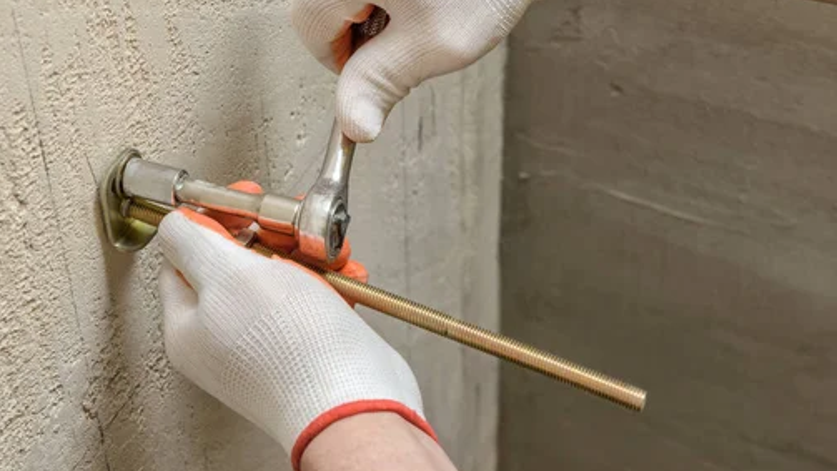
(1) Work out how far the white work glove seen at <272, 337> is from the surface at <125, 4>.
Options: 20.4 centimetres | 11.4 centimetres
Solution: 20.4 centimetres
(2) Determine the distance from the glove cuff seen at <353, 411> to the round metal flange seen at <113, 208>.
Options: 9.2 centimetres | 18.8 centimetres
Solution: 18.8 centimetres
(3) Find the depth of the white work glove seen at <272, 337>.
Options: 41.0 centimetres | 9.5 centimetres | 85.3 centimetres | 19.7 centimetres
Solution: 85.3 centimetres
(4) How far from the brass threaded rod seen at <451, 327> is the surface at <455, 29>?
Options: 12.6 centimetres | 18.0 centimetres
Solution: 18.0 centimetres
